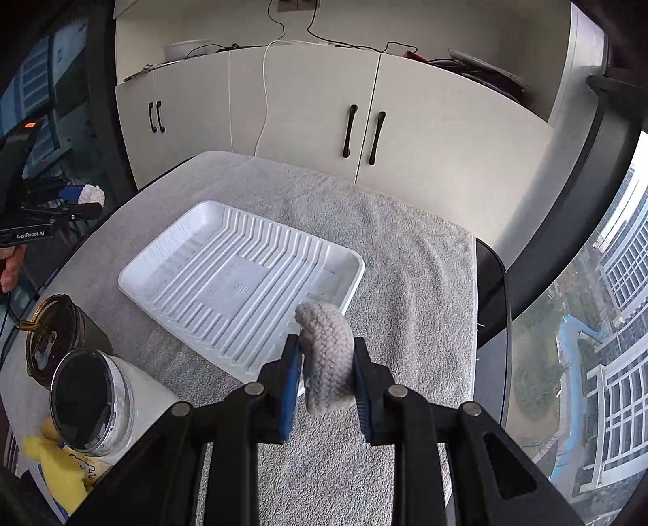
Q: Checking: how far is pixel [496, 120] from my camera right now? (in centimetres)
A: 31.6
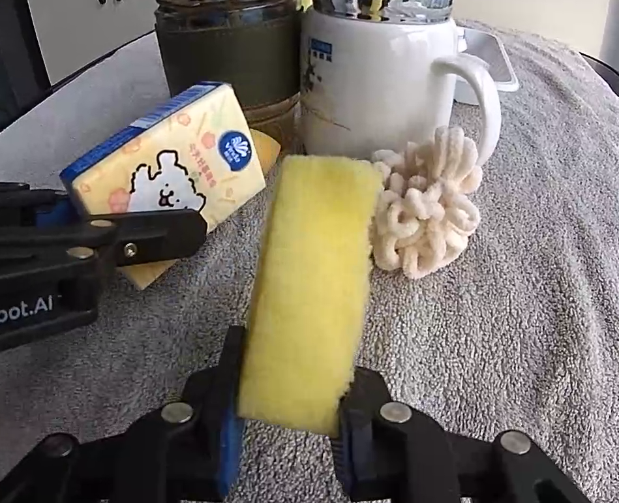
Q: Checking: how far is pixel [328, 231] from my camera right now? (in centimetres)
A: 9.0
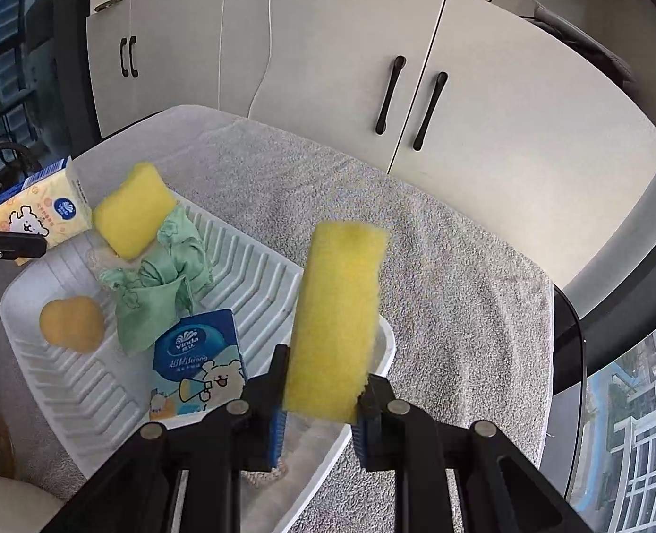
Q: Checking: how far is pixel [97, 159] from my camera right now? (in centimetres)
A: 29.9
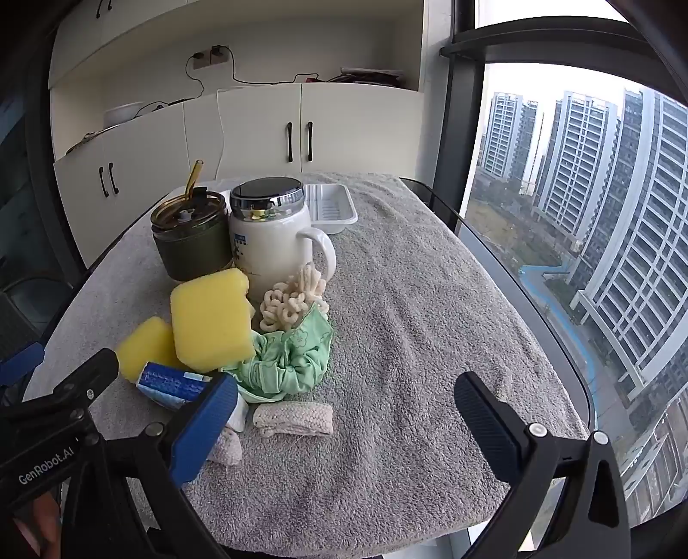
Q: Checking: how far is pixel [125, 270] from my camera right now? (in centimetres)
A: 32.1
